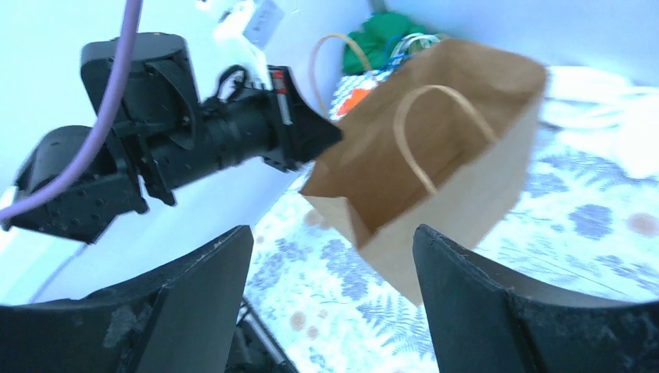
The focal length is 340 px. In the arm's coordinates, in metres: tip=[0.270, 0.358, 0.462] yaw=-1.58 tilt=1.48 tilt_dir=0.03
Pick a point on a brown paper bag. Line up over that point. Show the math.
Brown paper bag: at (427, 163)
Spot straight below the gripper: (471, 359)
Offset right in the picture ≈ 0.009 m, ignoring height (the point only appears left of the landing spot because of the viewpoint)
Offset up in the picture ≈ 0.265 m
Picture right, in the arm's axes = (cos(yaw), sin(yaw)) = (cos(-1.58), sin(-1.58)) = (-0.009, -1.000)
Picture up, in the arm's axes = (-sin(yaw), cos(yaw)) = (1.000, -0.009)
Move = offset right · picture right + offset up · picture up = 0.009 · (-0.009, -1.000) + 0.265 · (1.000, -0.009) = (0.265, -0.011) m
New position = tip + move = (0.270, 0.358) + (0.265, -0.011) = (0.535, 0.347) m
Distance to move = √(0.265² + (-0.011)²) = 0.265 m
Already lined up (within 0.02 m)? 0.265 ≥ 0.02, so no
